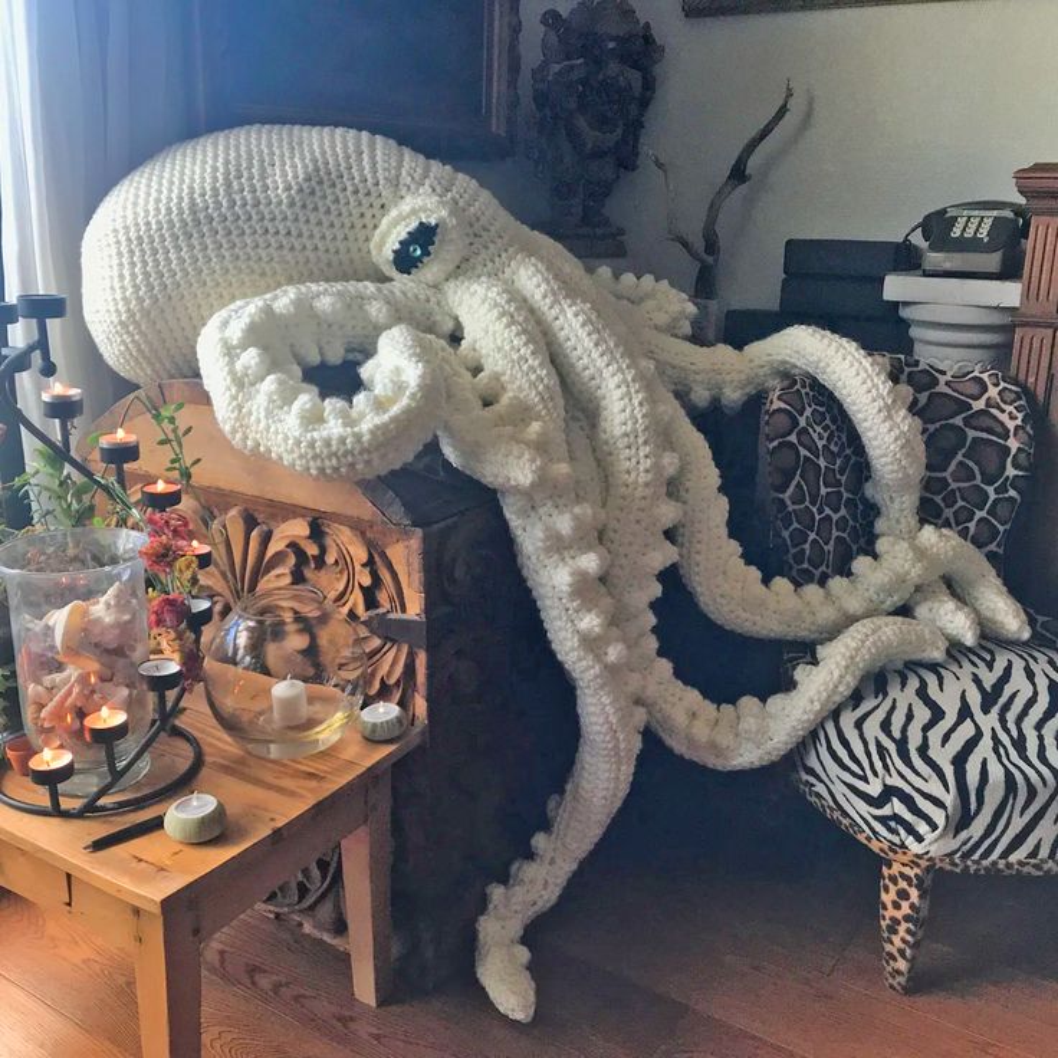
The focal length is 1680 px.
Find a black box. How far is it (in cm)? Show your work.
Position in the image: (848, 258)
Edges: (784, 258), (919, 258)
Span in pixels = 919 - 784 = 135 px
Physical span ≈ 23.8 cm
Distance from the camera = focal length · physical span / span in pixels = 1680 · 23.8 / 135 = 296.2 cm
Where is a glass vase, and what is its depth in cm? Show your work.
Position in the image: (285, 673)
Edges: (263, 756), (308, 587)
Span in pixels = √((308 - 263)² + (756 - 587)²) = 175 px
Physical span ≈ 22.3 cm
Distance from the camera = focal length · physical span / span in pixels = 1680 · 22.3 / 175 = 214.1 cm
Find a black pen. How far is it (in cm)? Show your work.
Position in the image: (125, 834)
Edges: (85, 850), (164, 818)
Span in pixels = √((164 - 85)² + (850 - 818)²) = 85 px
Physical span ≈ 10.0 cm
Distance from the camera = focal length · physical span / span in pixels = 1680 · 10.0 / 85 = 197.6 cm
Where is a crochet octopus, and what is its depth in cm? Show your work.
Position in the image: (522, 436)
Edges: (148, 163), (853, 687)
Span in pixels = √((853 - 148)² + (687 - 163)²) = 878 px
Physical span ≈ 120.1 cm
Distance from the camera = focal length · physical span / span in pixels = 1680 · 120.1 / 878 = 229.8 cm
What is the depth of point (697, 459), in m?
2.41
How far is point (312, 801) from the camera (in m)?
2.05
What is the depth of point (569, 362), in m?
2.31
